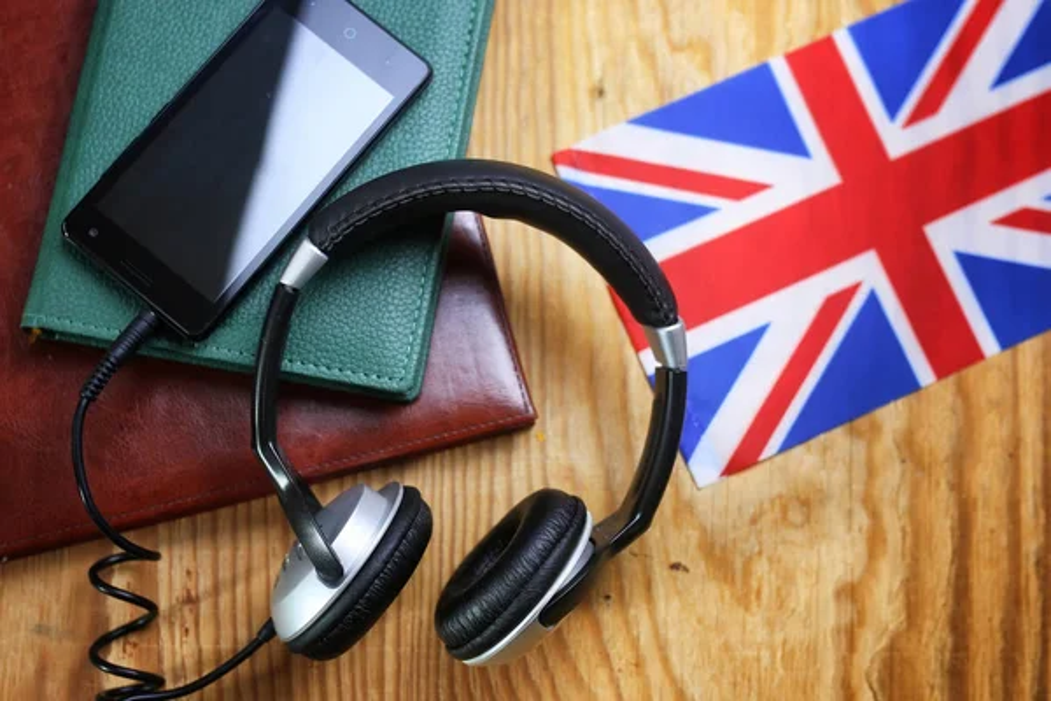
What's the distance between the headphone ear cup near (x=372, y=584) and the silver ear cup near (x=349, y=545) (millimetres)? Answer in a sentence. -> The segment joining the headphone ear cup near (x=372, y=584) and the silver ear cup near (x=349, y=545) has a length of 16 millimetres.
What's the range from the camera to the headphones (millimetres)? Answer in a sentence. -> Seen from the camera, the headphones lies at a depth of 545 millimetres.
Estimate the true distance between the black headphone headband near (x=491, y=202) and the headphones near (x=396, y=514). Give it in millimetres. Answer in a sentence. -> The 3D distance between the black headphone headband near (x=491, y=202) and the headphones near (x=396, y=514) comes to 119 millimetres.
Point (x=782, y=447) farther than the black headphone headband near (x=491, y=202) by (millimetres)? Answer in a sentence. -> The depth of point (x=782, y=447) exceeds that of the black headphone headband near (x=491, y=202) by 88 millimetres.
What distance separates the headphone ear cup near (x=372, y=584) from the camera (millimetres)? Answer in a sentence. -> Relative to the camera, the headphone ear cup near (x=372, y=584) sits at a depth of 540 millimetres.
